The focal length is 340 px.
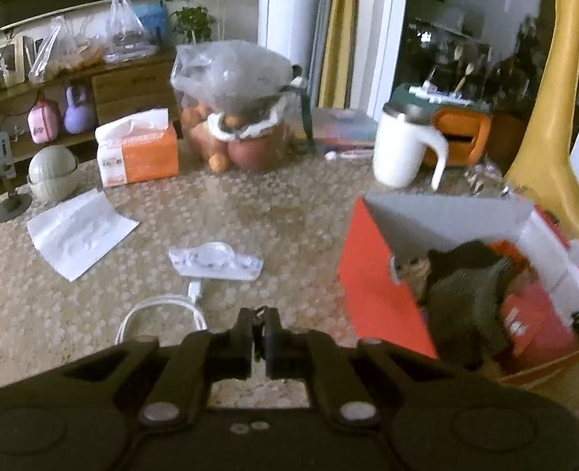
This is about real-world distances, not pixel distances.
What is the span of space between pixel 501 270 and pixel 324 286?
0.194 meters

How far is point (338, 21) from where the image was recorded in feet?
4.669

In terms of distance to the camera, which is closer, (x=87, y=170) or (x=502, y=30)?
(x=87, y=170)

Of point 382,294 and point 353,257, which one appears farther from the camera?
point 353,257

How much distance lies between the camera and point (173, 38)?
4.962 ft

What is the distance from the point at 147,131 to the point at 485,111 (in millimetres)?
642

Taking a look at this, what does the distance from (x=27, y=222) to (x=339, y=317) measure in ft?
1.416

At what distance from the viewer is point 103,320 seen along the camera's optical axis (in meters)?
0.299

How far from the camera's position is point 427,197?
336mm

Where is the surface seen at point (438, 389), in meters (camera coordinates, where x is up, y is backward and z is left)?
(-0.034, -0.065, -0.034)

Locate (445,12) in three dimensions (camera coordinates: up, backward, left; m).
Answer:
(1.460, -1.667, -1.066)

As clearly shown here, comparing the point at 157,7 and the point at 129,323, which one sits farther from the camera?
the point at 157,7

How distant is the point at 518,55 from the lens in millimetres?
2563

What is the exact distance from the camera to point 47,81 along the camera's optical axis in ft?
3.578

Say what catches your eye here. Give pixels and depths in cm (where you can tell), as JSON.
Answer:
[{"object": "white cable", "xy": [161, 313]}, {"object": "small packet", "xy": [217, 261], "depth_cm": 37.2}, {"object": "desk", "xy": [0, 299], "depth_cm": 28.7}, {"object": "red box", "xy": [376, 286], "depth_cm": 28.1}]

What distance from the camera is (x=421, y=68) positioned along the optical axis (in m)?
2.213

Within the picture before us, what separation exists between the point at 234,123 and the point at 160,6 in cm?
143.2

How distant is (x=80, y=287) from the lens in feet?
1.070
